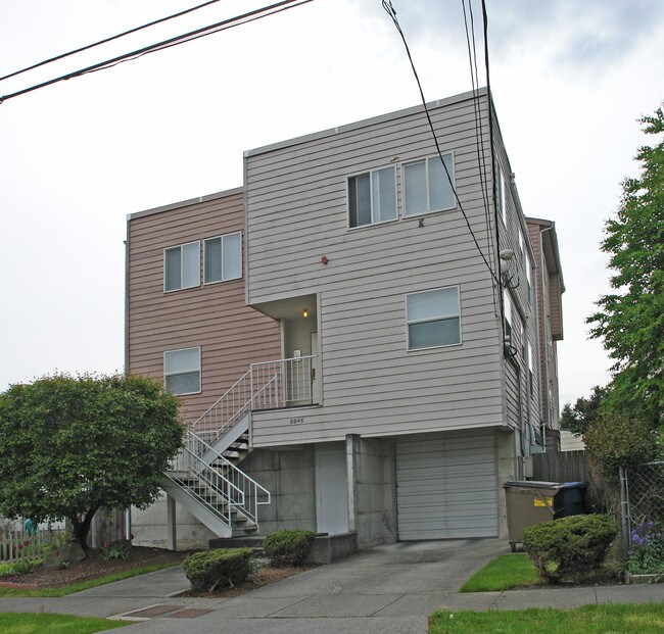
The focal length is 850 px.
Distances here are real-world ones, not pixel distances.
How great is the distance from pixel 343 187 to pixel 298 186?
3.62 ft

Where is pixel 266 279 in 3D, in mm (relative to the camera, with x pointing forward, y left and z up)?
(18156, 1407, 807)

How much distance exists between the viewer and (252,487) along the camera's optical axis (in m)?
18.6

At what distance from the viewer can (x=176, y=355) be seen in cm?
2069

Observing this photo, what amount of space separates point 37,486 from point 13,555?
3.18 metres

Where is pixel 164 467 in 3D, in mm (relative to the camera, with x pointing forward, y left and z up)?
(16094, 3161, -2842)

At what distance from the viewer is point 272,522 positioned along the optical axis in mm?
18469

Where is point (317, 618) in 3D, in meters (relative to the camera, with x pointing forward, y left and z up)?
(9.77, 0.17, -3.46)

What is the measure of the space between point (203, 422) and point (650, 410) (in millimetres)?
9691

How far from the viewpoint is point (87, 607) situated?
39.3ft

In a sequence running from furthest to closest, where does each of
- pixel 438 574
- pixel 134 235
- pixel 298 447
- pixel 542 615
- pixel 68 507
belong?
pixel 134 235, pixel 298 447, pixel 68 507, pixel 438 574, pixel 542 615

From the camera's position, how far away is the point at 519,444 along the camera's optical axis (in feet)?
57.1

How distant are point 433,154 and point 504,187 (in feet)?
8.03

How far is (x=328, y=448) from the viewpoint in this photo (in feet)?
59.2

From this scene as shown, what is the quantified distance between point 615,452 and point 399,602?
319 cm

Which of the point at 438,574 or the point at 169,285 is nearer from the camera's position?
the point at 438,574

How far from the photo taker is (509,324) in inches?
674

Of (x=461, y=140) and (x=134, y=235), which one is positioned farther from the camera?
(x=134, y=235)

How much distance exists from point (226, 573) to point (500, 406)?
588 cm

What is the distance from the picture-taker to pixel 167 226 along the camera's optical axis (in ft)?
70.4

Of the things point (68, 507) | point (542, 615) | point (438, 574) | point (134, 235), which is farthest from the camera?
point (134, 235)

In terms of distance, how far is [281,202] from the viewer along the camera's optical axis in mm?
18250

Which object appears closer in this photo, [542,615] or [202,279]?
[542,615]
